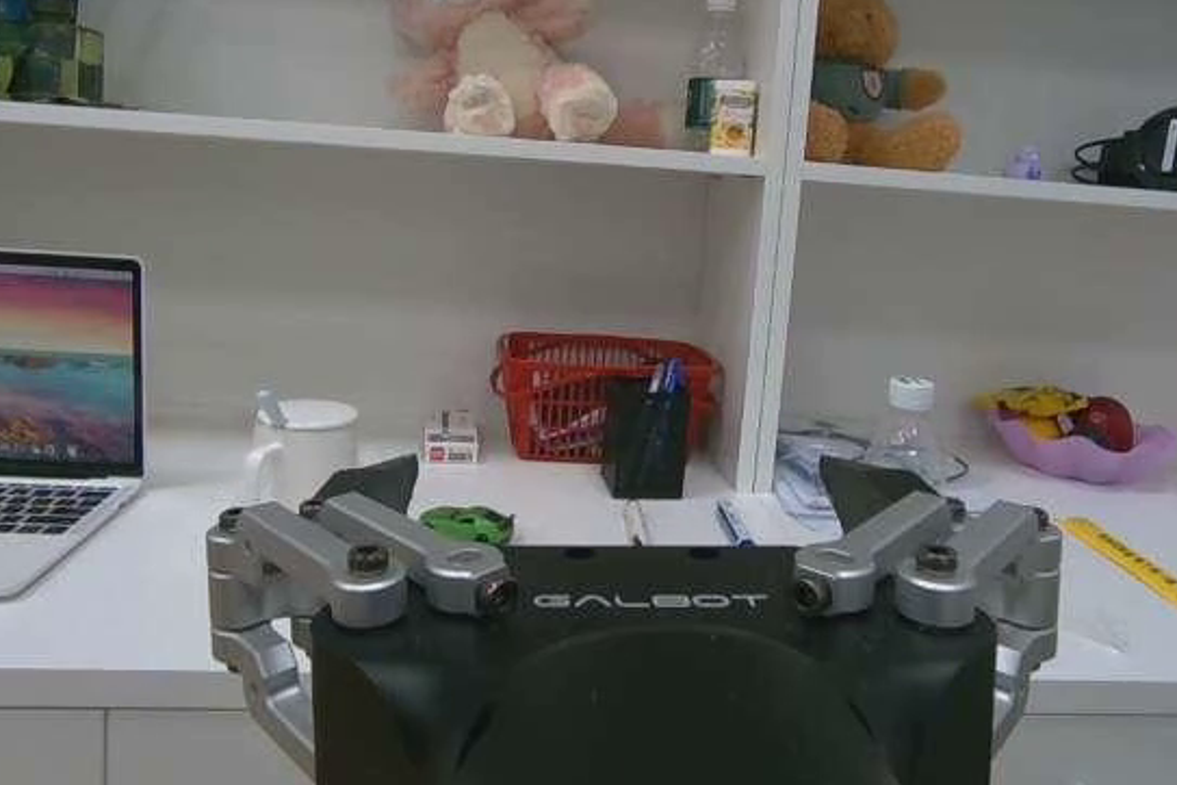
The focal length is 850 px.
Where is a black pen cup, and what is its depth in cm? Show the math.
Pixel: (647, 434)
Edge pixels: (641, 497), (649, 384)
Size in pixels = sqrt((649 - 641)^2 + (497 - 384)^2) = 113 px
Real size ≈ 11.4 cm
Depth = focal length * real size / size in pixels = 850 * 11.4 / 113 = 85.8 cm
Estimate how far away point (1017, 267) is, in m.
1.144
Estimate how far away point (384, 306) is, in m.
1.066
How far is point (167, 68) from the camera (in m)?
1.010
